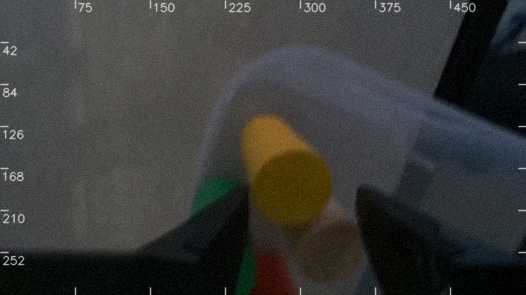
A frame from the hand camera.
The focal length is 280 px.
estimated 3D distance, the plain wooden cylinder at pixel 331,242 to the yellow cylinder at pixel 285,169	4cm.
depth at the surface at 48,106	14cm.
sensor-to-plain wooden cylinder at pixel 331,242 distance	11cm.
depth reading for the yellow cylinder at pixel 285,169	9cm.
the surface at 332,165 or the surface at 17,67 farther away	The surface at 332,165.
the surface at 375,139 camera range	17cm.
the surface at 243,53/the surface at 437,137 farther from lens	The surface at 437,137.
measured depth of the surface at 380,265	8cm.
